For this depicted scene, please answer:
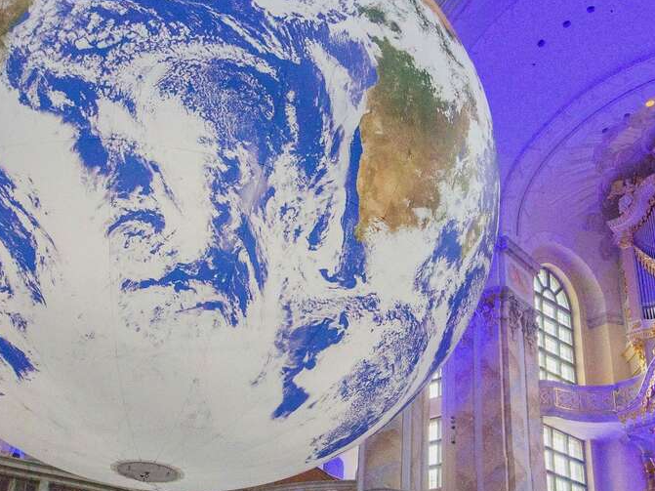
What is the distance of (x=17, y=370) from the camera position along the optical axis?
11.6 ft

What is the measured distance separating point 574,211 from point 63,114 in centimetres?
2305

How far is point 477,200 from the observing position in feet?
13.0

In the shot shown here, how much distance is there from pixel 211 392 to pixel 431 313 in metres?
1.02

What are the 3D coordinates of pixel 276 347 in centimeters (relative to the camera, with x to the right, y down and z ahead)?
(-18, 39, 339)

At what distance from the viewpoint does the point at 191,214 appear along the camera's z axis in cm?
319

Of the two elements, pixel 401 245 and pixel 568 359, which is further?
pixel 568 359

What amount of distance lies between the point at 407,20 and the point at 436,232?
0.99 meters

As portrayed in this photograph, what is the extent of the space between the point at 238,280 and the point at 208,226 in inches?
9.0

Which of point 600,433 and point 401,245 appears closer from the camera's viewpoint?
point 401,245

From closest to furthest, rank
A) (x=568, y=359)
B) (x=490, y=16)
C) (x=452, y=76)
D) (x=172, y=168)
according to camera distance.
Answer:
(x=172, y=168), (x=452, y=76), (x=490, y=16), (x=568, y=359)

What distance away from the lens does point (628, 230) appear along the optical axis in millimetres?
24111

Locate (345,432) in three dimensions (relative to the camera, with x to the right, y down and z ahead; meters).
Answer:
(0.09, 0.84, 3.96)

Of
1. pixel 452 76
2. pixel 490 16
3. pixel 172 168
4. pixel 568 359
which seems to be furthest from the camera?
pixel 568 359

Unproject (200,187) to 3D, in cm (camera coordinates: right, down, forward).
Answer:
(-44, -20, 319)

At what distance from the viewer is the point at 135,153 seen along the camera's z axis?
3211mm

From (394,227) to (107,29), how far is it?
1.32 metres

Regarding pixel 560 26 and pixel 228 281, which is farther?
pixel 560 26

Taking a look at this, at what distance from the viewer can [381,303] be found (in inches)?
140

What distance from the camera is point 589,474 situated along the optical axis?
2219 cm

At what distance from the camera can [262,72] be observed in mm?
3334

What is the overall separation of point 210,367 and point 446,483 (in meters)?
16.0

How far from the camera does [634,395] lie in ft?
71.0
